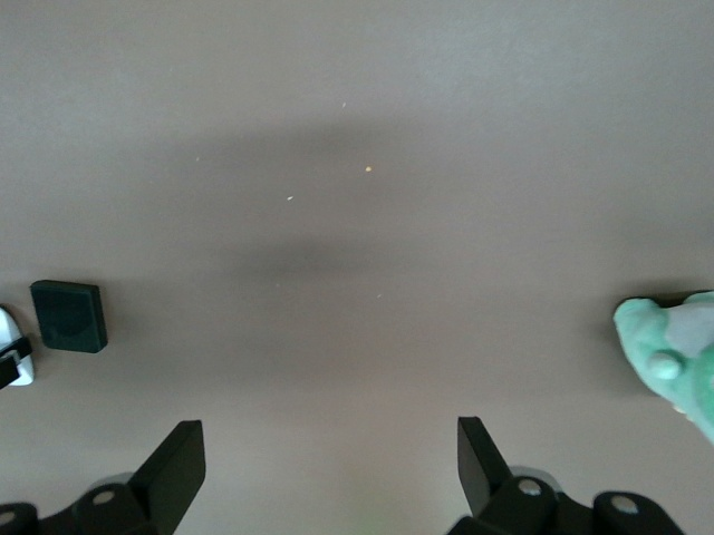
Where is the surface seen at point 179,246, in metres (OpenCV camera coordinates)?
(-0.193, -0.024, 0.460)

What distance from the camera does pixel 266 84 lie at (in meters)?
0.390

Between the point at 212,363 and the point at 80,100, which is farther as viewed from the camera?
the point at 212,363

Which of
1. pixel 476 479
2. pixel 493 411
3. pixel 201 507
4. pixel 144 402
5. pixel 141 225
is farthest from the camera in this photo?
pixel 201 507

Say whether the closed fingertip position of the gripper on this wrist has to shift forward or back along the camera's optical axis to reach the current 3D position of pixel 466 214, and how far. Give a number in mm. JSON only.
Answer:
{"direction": "forward", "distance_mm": 253}

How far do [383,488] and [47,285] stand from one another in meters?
0.474

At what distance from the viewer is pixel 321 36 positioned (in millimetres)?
370

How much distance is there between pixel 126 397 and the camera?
1.801 feet

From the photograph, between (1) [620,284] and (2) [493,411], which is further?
(2) [493,411]

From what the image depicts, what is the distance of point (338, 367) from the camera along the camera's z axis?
498 mm

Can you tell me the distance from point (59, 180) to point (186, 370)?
25.1 cm

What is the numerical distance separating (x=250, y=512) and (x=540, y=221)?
1.795 ft

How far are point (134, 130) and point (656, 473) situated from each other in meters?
0.695

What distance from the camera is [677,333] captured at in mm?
363

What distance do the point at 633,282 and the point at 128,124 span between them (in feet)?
1.704

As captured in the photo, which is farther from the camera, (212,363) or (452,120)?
(212,363)

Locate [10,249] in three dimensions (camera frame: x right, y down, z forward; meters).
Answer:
(-0.394, -0.023, 0.482)

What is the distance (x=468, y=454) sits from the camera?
0.134m

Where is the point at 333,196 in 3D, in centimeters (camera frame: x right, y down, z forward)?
(-2.6, -7.1, 42.3)

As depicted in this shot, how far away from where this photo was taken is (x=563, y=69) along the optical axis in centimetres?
36.1

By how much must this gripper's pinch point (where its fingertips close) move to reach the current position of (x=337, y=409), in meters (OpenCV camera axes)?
(-0.016, 0.110, 0.358)

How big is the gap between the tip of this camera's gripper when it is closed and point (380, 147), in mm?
295

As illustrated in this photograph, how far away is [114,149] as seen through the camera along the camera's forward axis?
1.400 ft

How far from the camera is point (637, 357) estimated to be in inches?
15.51

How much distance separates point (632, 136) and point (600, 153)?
0.028 metres

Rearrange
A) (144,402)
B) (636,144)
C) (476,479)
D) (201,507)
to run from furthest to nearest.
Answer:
1. (201,507)
2. (144,402)
3. (636,144)
4. (476,479)

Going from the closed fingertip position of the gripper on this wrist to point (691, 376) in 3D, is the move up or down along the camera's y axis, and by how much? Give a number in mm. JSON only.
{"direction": "down", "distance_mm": 25}
